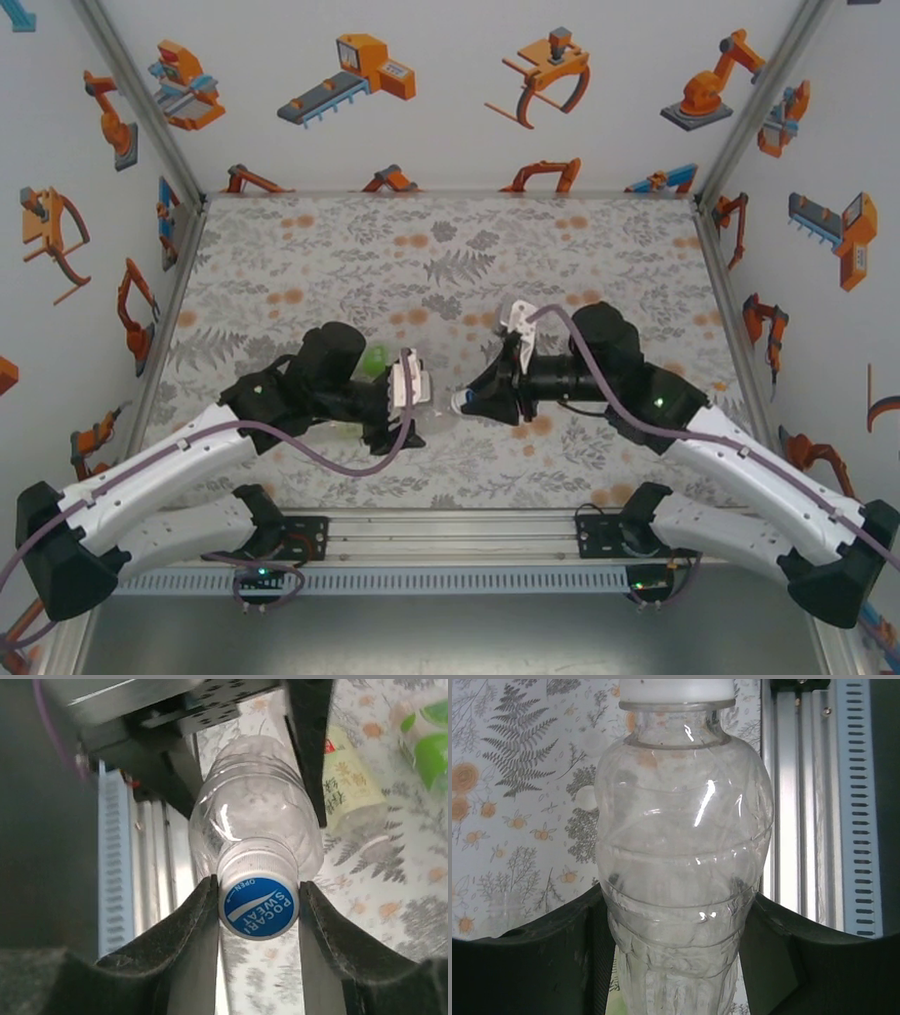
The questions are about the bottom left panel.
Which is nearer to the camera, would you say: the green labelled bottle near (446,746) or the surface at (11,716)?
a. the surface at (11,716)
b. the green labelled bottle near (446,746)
b
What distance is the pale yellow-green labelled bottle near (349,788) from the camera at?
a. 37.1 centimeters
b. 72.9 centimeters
a
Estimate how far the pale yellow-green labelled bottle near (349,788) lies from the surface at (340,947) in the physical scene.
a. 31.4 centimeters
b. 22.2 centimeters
a
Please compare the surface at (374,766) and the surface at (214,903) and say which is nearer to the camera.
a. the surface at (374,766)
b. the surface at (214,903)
b
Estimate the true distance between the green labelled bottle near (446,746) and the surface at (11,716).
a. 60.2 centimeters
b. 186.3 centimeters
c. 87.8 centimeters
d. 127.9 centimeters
a
